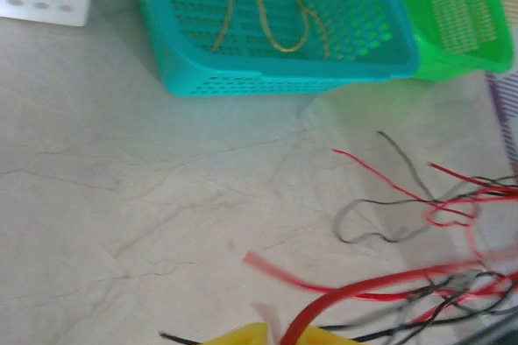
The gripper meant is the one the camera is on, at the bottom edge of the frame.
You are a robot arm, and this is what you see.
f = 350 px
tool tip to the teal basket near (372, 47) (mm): 352
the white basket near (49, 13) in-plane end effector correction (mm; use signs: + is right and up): (-166, +93)
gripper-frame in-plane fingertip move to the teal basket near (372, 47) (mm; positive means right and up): (+102, +69)
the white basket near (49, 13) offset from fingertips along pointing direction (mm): 221
